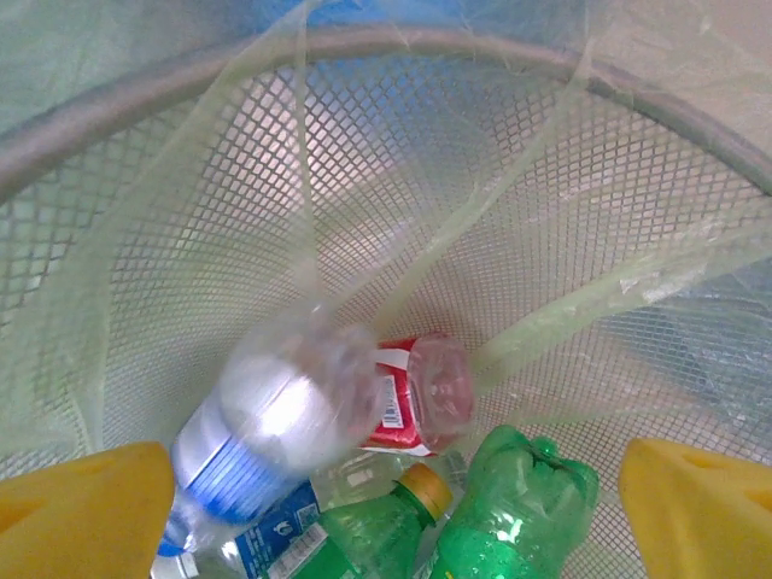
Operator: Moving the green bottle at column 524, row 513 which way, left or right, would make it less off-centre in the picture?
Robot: Left.
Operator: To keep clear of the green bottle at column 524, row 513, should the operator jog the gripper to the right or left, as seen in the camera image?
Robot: Left.
